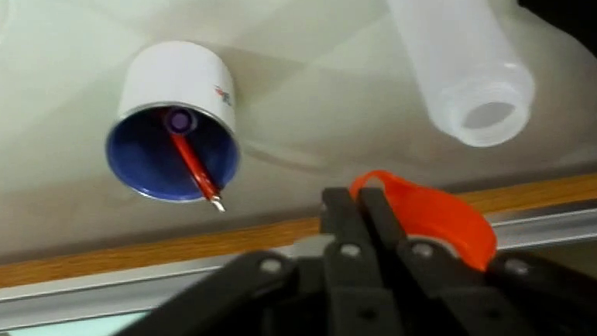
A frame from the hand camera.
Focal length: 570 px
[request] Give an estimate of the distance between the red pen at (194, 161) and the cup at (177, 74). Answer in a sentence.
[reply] The distance is about 6.5 cm.
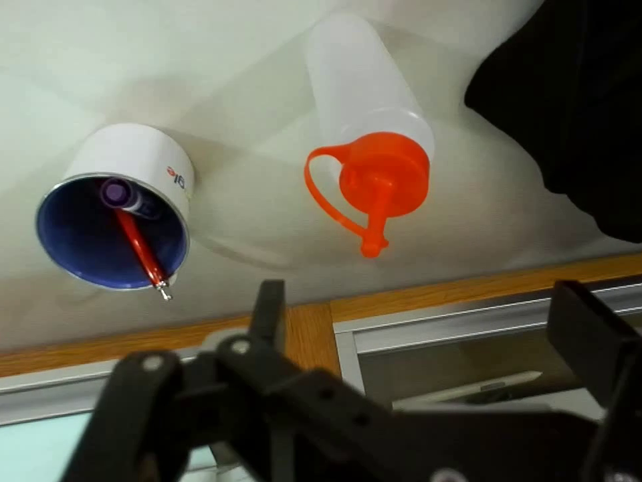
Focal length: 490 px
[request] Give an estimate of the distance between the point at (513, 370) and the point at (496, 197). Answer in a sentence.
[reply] The distance is about 15.4 cm.
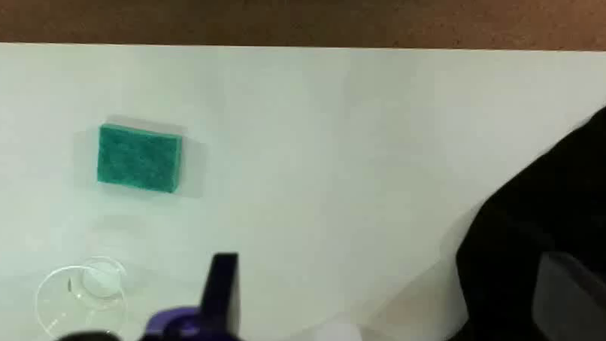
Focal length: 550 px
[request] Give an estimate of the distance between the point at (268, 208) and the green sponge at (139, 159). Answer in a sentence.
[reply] The distance is about 14.9 cm.
